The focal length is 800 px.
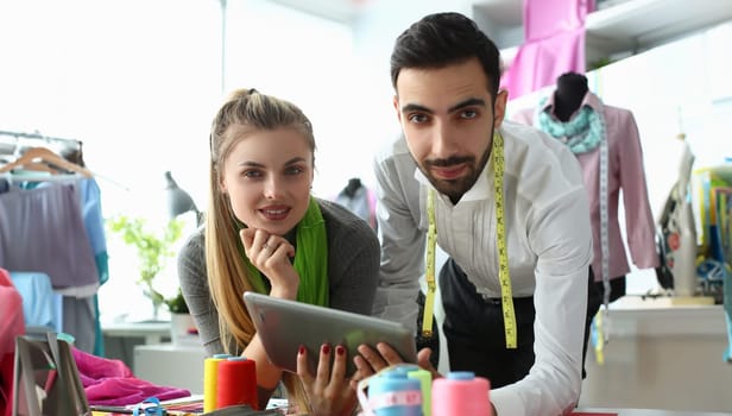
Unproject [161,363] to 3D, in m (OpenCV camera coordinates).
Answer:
(-0.90, 0.68, 3.51)

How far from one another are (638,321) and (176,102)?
2706 millimetres

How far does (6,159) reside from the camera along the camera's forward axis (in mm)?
3512

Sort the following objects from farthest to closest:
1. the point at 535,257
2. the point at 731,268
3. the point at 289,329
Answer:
1. the point at 731,268
2. the point at 535,257
3. the point at 289,329

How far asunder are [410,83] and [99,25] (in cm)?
309

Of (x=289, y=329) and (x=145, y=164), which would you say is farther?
(x=145, y=164)

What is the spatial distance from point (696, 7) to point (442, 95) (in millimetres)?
2573

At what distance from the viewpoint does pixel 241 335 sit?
5.75ft

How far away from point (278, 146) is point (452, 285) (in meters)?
0.75

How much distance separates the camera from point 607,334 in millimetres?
3082

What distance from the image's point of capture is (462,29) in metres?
1.61

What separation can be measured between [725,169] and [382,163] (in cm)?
170

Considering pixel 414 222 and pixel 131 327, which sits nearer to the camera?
pixel 414 222

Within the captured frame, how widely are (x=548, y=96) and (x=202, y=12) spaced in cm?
233

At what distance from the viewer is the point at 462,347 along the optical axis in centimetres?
218

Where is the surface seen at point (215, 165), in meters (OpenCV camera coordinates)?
(-0.34, -0.10, 1.81)

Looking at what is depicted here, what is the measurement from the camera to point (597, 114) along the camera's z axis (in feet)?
10.2

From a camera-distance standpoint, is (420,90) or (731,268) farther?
(731,268)

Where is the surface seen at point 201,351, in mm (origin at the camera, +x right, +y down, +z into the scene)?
(-691, 601, 3346)

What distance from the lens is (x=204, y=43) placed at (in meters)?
4.68

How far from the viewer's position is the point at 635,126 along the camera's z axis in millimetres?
3139

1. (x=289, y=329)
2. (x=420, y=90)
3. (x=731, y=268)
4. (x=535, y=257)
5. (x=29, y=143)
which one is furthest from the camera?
(x=29, y=143)

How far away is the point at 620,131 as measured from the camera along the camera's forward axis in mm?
3133
